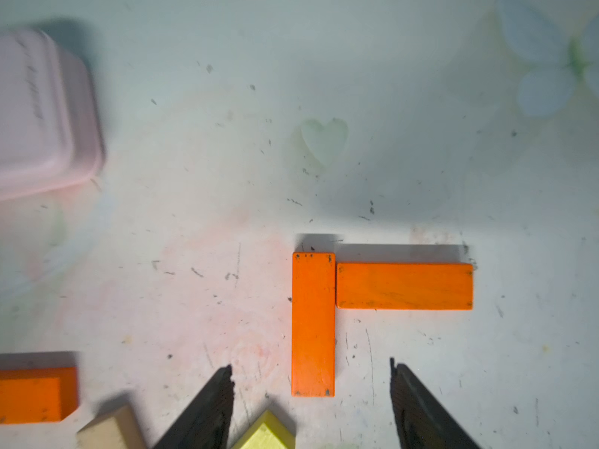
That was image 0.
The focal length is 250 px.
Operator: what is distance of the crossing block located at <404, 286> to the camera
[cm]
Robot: Roughly 16.3 centimeters from the viewpoint.
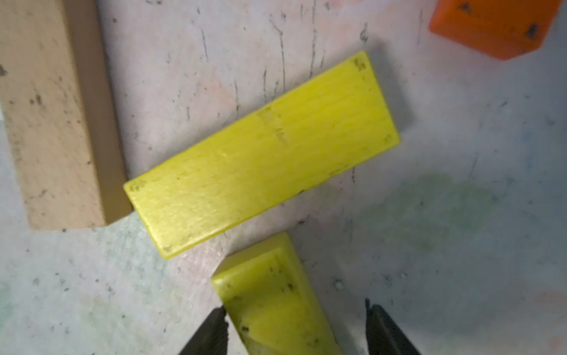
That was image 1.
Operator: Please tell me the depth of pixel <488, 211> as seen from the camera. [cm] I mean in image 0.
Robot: Around 17.6 centimeters.
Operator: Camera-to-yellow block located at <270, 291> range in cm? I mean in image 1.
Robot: Around 8.7 centimeters.
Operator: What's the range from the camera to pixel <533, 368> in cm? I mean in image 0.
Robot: It's roughly 17.0 centimeters from the lens.
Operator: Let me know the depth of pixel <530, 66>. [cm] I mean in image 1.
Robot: The depth is 8.1 centimeters.
